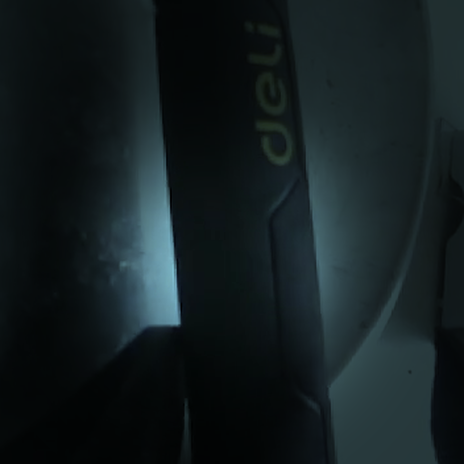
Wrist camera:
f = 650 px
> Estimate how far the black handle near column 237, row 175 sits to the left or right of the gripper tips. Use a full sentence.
With respect to the gripper tips, the lateral displacement of the black handle near column 237, row 175 is 13 millimetres left.
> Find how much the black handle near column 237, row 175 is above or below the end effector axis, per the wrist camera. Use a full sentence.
Relative to where the jaws point in the wrist view, the black handle near column 237, row 175 is 39 millimetres up.
